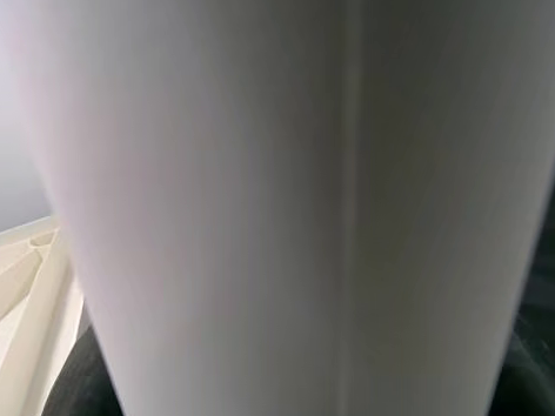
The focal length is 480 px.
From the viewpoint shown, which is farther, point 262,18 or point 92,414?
point 92,414

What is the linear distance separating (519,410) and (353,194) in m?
0.044

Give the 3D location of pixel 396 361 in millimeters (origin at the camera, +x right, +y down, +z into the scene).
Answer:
(13, 17, 55)

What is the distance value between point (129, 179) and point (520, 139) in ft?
0.122

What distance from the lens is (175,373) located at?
0.055 metres

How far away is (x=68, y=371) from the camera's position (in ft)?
0.209

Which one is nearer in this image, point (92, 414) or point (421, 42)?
point (421, 42)

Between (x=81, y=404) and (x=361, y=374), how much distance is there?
3.6 cm

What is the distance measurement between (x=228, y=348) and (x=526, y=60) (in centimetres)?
4.0

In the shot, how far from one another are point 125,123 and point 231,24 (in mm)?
13

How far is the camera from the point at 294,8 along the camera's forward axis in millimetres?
36

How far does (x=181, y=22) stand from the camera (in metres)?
0.036

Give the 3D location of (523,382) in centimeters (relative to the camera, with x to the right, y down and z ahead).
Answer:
(3.3, 2.3, 6.6)

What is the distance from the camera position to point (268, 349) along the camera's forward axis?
52mm

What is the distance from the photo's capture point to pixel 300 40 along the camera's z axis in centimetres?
3.7

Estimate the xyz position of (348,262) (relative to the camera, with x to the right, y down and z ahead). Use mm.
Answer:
(7, 5, 47)

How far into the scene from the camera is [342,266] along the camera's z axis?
4.7 centimetres

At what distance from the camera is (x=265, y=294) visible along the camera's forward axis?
48 millimetres

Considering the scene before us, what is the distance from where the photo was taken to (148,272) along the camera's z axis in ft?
0.160
